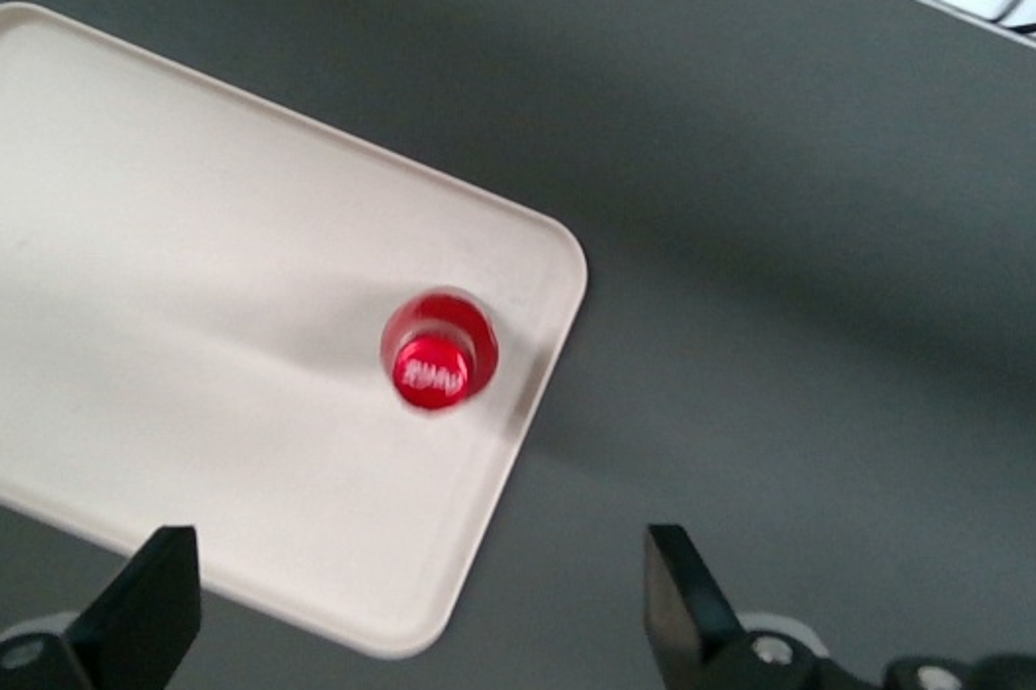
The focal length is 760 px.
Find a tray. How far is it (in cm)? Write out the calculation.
Location: (120, 281)
Edges: (112, 549), (293, 112)
Apparent span = √((293 − 112)² + (549 − 112)²) = 473 px
Physical span ≈ 27.4 cm
Depth = focal length × physical span ÷ apparent span = 760 × 27.4 ÷ 473 = 44.0 cm
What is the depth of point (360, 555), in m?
0.437
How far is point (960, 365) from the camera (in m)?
0.443
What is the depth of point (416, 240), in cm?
43.6
